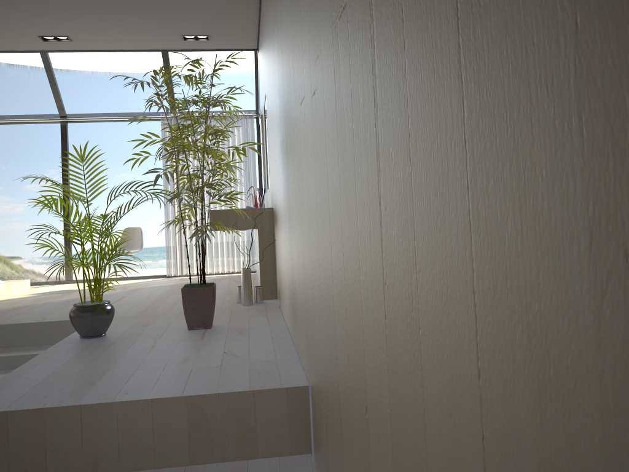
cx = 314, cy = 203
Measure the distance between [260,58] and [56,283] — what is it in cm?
381

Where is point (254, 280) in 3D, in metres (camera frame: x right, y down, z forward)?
(-0.68, 0.88, 6.19)

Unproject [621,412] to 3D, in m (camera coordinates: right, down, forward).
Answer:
(0.18, 0.13, 0.33)

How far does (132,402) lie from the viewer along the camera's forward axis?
2054 mm

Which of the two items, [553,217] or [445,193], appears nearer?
[553,217]

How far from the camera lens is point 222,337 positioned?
124 inches

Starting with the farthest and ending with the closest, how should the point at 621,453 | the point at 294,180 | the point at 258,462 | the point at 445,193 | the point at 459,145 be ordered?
1. the point at 294,180
2. the point at 258,462
3. the point at 445,193
4. the point at 459,145
5. the point at 621,453

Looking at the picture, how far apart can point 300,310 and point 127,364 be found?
906mm

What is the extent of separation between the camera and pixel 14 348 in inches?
154

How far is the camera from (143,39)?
6.07m

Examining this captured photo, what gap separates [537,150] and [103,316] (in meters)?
3.25

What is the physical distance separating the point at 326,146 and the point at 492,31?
99cm

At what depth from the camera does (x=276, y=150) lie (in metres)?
3.79

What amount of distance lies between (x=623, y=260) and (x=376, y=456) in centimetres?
82

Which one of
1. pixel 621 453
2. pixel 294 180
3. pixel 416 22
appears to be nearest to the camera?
pixel 621 453

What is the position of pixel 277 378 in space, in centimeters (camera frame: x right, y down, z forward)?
(-15, 73, 226)

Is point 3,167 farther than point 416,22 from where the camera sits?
Yes

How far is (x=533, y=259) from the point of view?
420 millimetres

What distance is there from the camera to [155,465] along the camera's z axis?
2055 millimetres

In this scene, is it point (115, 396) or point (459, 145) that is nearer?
point (459, 145)

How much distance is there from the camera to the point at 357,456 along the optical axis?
119 cm

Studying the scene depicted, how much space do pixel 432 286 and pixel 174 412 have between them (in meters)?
1.72

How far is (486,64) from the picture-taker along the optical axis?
49 cm
